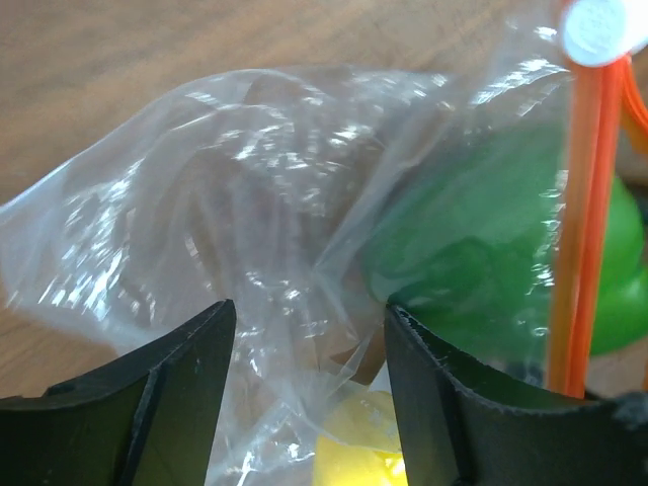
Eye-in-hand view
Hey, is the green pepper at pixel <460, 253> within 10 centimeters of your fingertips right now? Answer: Yep
